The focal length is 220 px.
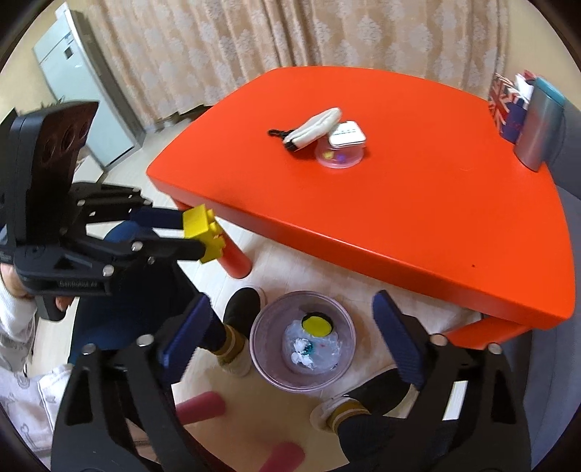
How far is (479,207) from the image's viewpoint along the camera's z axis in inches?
7.23

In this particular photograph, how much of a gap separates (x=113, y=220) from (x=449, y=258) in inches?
11.67

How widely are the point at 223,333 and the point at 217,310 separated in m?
0.244

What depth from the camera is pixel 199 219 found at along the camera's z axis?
15.4 centimetres

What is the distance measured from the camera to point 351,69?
45.7cm

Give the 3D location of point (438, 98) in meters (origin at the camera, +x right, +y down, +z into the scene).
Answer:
(0.309, -0.285, 0.324)

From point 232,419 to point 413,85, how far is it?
999mm

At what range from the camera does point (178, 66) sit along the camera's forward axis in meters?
1.083

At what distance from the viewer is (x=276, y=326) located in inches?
20.93

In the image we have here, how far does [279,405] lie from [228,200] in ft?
1.850

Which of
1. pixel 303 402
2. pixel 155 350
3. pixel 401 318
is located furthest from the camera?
pixel 303 402

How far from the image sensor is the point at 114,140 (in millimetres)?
1453

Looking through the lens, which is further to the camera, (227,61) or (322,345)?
(227,61)

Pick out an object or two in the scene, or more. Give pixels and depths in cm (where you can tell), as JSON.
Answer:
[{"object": "yellow disc", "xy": [317, 324], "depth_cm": 51.8}, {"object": "clear plastic bin", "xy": [303, 341]}, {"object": "red worktop", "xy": [381, 210], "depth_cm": 20.8}]

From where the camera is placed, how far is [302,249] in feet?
0.800

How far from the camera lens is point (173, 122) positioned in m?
1.668

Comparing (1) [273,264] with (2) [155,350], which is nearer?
(2) [155,350]

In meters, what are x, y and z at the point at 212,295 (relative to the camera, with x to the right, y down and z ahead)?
(-0.270, 0.208, 0.722)
